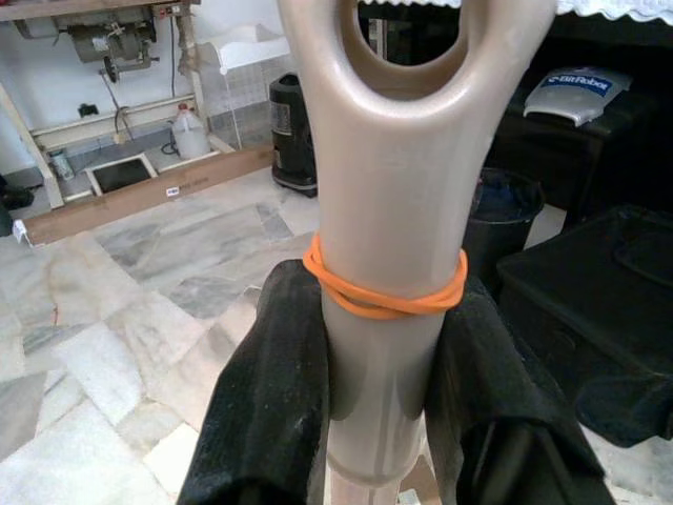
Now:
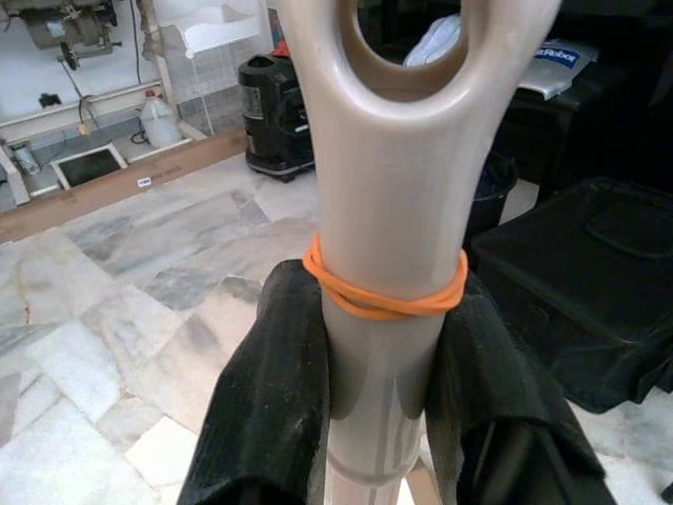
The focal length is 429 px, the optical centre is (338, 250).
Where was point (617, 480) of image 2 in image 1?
out of view
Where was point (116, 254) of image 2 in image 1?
[142, 260]
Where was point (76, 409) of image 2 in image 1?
[98, 411]
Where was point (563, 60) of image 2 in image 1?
[595, 88]
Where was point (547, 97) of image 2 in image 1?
[578, 124]
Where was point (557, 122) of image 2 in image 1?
[588, 149]
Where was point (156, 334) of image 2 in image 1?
[178, 341]
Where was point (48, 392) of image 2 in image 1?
[72, 393]
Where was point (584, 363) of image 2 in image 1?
[610, 394]
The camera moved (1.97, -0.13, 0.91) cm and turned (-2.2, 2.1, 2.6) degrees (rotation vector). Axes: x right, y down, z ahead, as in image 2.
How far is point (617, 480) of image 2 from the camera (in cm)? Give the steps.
Same point in image 1: out of view, so can't triangulate
Estimated depth ~ 75.8 cm
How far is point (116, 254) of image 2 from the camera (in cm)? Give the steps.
Same point in image 1: (142, 260)
Lens distortion: small
With the camera's turn undone = (142, 260) rotated by (2.2, -2.1, -2.6) degrees = (123, 253)
Shift in x = 123 - 116 = 7 px, too small to triangulate
Estimated depth ~ 135.7 cm
